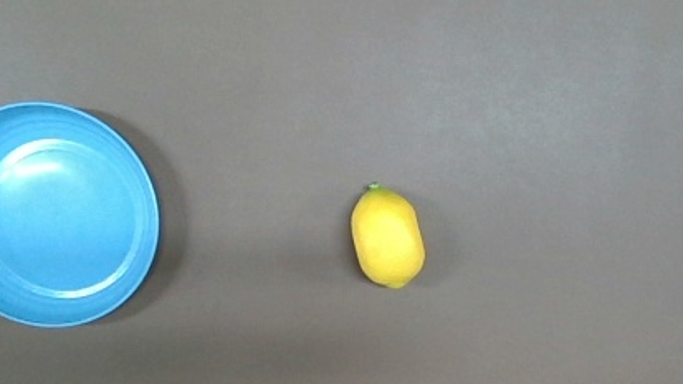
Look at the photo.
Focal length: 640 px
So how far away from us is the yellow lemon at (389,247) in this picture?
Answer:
54.2 centimetres
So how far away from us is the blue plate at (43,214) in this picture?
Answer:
57.5 centimetres
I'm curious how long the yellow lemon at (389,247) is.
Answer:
9.4 centimetres
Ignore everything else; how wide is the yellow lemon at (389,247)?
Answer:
5.5 centimetres
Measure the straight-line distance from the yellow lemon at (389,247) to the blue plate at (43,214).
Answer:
31.7 centimetres
